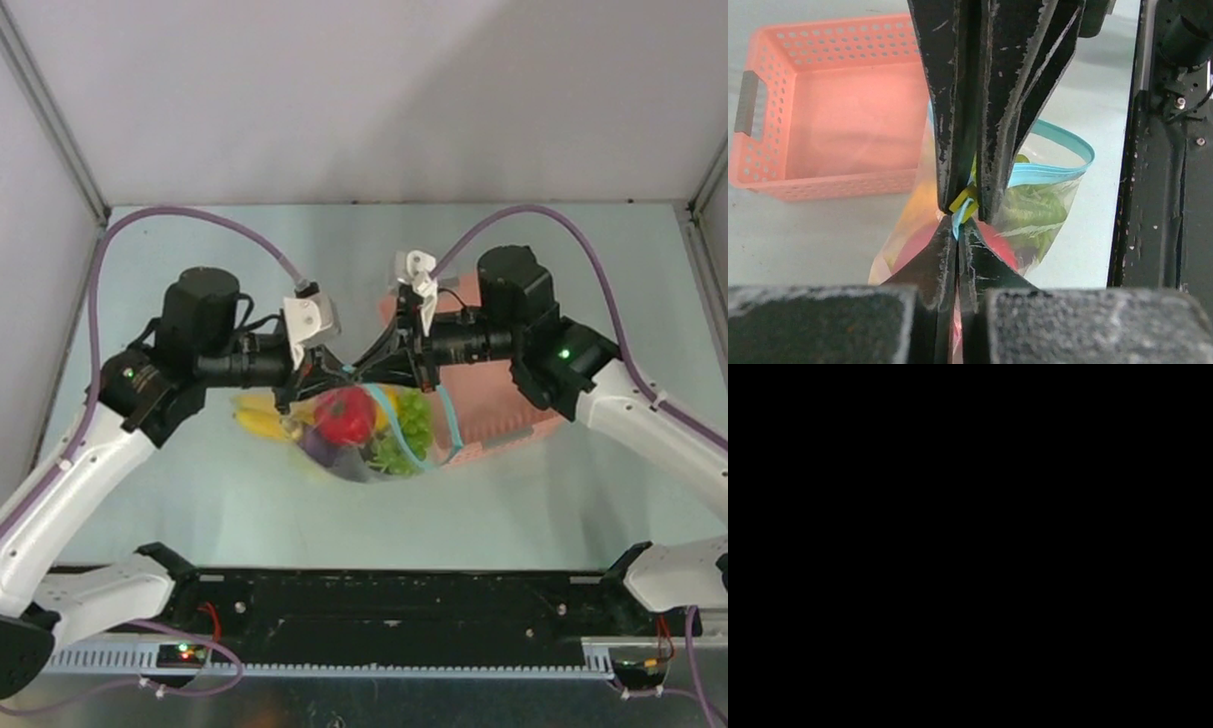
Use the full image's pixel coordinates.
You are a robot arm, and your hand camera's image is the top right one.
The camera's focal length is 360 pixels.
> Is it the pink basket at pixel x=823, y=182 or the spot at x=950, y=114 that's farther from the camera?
The pink basket at pixel x=823, y=182
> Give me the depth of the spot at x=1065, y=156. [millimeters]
447 millimeters
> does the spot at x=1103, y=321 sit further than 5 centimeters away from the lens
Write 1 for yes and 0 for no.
0
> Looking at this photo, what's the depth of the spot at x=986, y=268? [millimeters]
91 millimeters
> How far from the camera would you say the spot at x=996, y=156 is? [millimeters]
111 millimeters
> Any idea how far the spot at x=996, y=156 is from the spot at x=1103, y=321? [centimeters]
8.1 centimeters
